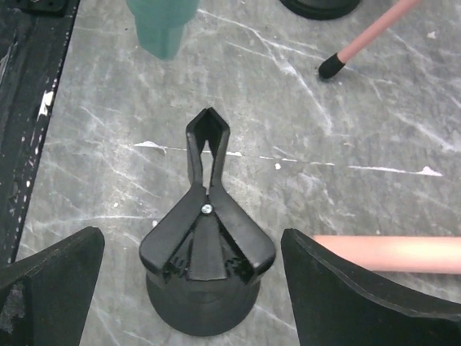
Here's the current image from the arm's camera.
Prompt: For this image, determine the depth of the black stand at 207,250. Use millimeters. Digits only.
Response: 134

Prompt: Sideways distance, fingertips to the black stand at 207,250 (millimeters)? Digits only. Positive means right.
Response: +7

